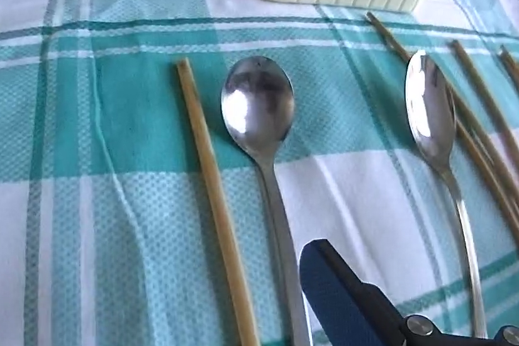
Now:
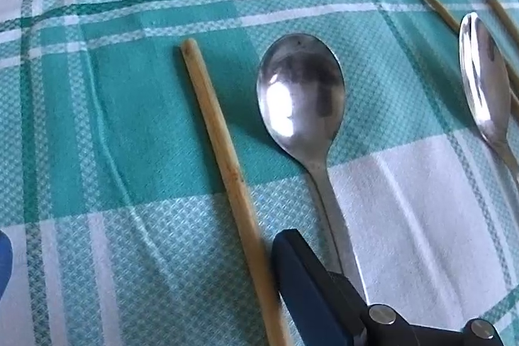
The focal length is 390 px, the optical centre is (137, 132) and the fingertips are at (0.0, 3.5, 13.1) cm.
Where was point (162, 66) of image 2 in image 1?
[151, 75]
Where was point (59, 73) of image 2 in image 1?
[69, 72]
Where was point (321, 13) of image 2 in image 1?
[288, 45]
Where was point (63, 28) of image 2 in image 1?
[76, 39]
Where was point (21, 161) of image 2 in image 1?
[32, 134]
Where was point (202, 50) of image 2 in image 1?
[191, 67]
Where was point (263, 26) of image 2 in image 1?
[237, 52]
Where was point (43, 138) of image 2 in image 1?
[51, 119]
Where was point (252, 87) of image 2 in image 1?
[219, 95]
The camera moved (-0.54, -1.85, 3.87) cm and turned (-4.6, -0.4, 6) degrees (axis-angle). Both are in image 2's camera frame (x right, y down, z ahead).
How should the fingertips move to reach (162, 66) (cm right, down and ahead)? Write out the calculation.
Match in image 1: (151, 75)
Lens distortion: small
With the camera's turn undone = (151, 75) rotated by (4.6, 0.4, -6) degrees = (146, 41)
Parallax in y = 41 - 66 = -25 px
Pixels from centre = 41 - 132 = -91 px
Depth = (focal length * move down - pixels from centre * move ahead) / parallax = (390 * (-1.85) - (-91) * 3.87) / (-25) = (-721.5 - (-352.17)) / (-25) = -369.33 / (-25) = 14.8 cm
Right of the camera = (x - centre x) * depth / focal length = (162 - 137) * 14.8 / 390 = 0.9 cm
Down from the camera = (y - centre y) * depth / focal length = (66 - 132) * 14.8 / 390 = -2.5 cm
From the fingertips = (right, down, depth) - fingertips = (0.9, -2.5, 14.8) - (0.0, 3.5, 13.1) = (0.9, -6.0, 1.7) cm
Would the fingertips close on that exact spot? no
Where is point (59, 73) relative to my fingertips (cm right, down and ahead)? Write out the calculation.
Match in image 1: (69, 72)
Lens distortion: small
With the camera's turn undone = (69, 72) rotated by (4.6, 0.4, -6) degrees = (63, 47)
Parallax in y = 47 - 73 = -26 px
Pixels from centre = 47 - 132 = -85 px
Depth = (focal length * move down - pixels from centre * move ahead) / parallax = (390 * (-1.85) - (-85) * 3.87) / (-26) = (-721.5 - (-328.95)) / (-26) = -392.55 / (-26) = 15.1 cm
Right of the camera = (x - centre x) * depth / focal length = (59 - 137) * 15.1 / 390 = -3.0 cm
Down from the camera = (y - centre y) * depth / focal length = (73 - 132) * 15.1 / 390 = -2.3 cm
From the fingertips = (right, down, depth) - fingertips = (-3.0, -2.3, 15.1) - (0.0, 3.5, 13.1) = (-3.0, -5.8, 2.0) cm
Would the fingertips close on that exact spot? no
